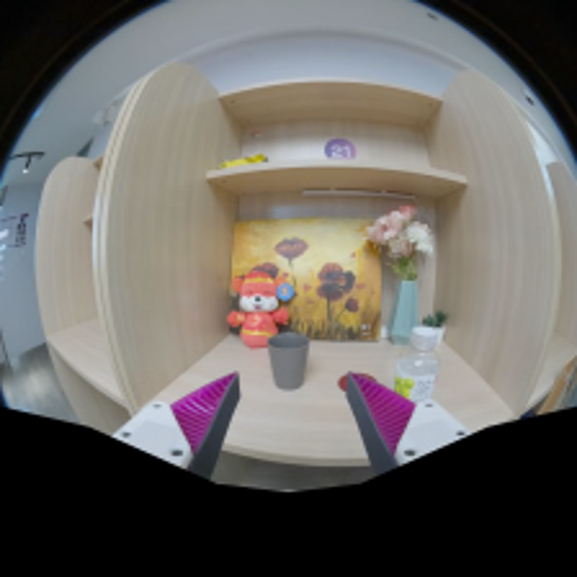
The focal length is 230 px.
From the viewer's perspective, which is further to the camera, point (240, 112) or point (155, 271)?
point (240, 112)

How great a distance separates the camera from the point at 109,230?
0.873ft

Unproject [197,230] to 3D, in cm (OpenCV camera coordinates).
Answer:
(-24.1, -15.0, 54.3)

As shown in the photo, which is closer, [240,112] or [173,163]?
[173,163]

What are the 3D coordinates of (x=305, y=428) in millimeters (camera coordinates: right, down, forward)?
(27, 234, 320)

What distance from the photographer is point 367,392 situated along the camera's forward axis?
4.86 inches

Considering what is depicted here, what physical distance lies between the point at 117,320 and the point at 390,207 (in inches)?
33.15

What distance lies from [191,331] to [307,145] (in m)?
0.74

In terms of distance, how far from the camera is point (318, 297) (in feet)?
2.31

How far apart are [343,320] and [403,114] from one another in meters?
0.79

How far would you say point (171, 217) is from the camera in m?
0.43

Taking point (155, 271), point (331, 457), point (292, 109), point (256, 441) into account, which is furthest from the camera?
point (292, 109)

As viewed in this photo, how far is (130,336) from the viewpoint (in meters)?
0.33

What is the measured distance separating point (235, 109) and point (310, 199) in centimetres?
45.2

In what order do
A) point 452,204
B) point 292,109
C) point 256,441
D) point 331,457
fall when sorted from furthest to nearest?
point 292,109
point 452,204
point 256,441
point 331,457

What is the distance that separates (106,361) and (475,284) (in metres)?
1.06

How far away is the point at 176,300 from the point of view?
47.4 cm

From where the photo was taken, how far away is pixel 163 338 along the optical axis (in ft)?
1.39

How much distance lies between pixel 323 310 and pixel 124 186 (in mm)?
626

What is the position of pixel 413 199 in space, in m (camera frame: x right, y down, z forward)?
(0.451, -0.320, 0.683)

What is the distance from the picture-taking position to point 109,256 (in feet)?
0.90

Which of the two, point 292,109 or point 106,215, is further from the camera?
point 292,109

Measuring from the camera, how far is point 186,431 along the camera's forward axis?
7.9cm
